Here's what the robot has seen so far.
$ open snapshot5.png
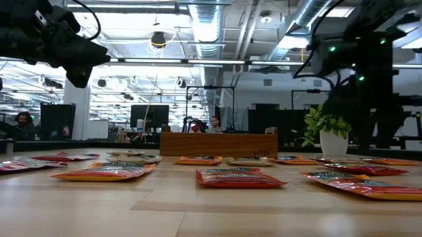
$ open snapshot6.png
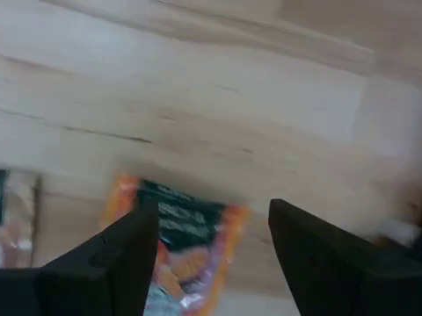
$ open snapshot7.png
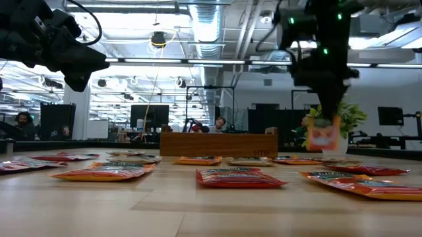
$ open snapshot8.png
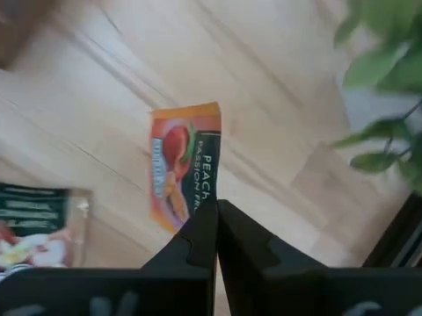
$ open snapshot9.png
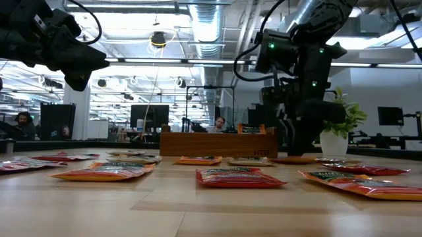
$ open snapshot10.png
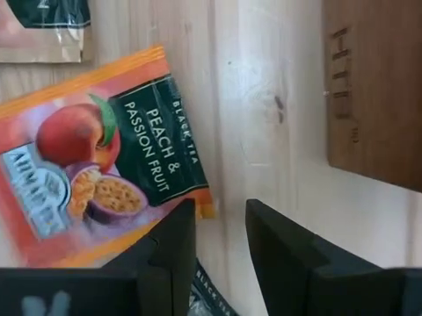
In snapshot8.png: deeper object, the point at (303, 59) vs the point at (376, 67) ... point at (303, 59)
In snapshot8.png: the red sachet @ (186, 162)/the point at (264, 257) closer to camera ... point at (264, 257)
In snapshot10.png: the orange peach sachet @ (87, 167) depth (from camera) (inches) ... 4.0
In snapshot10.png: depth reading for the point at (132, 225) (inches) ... 4.2
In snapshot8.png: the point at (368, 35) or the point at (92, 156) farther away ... point at (368, 35)
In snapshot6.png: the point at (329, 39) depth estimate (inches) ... 5.3
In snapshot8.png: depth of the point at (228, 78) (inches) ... 7.7
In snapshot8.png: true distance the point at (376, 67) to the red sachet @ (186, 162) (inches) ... 3.8
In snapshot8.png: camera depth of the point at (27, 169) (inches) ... 6.3
